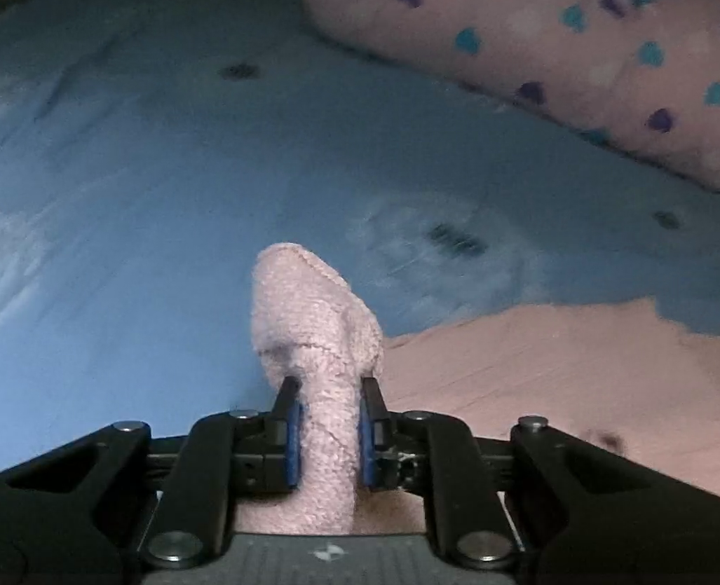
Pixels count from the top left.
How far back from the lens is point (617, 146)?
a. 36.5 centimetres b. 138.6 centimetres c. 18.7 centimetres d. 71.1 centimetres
d. 71.1 centimetres
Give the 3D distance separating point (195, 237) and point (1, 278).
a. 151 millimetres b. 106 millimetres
a. 151 millimetres
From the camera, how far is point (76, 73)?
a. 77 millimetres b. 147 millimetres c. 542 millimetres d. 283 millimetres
c. 542 millimetres
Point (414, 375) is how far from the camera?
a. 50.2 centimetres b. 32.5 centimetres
b. 32.5 centimetres
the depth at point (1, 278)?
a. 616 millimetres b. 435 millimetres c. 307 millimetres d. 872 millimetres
c. 307 millimetres
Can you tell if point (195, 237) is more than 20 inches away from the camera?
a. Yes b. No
b. No
